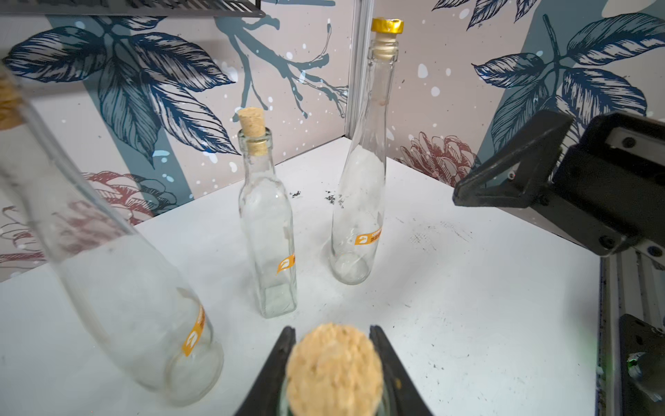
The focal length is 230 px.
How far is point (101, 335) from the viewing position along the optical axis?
0.168m

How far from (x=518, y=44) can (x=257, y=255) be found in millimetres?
614

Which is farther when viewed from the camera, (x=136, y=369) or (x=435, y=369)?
(x=435, y=369)

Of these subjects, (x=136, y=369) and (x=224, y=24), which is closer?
(x=136, y=369)

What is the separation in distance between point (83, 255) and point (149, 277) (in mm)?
43

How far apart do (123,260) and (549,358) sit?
1.660 ft

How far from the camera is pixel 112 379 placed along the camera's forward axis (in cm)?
28.3

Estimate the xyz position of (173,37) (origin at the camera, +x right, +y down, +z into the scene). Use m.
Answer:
(-0.287, -0.282, 0.424)

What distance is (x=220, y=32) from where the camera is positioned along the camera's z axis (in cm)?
47.5

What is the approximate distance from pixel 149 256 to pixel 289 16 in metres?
0.595

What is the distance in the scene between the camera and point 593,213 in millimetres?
146

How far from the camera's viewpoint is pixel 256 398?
0.058 m

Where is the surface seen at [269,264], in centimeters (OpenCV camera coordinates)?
(-7.1, 6.6, 26.9)

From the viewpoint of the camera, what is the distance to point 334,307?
1.201ft

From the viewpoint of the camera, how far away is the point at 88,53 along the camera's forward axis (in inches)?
14.17

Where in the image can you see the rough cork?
(335,368)

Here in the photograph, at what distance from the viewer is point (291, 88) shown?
0.647 metres

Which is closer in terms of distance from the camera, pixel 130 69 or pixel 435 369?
pixel 435 369
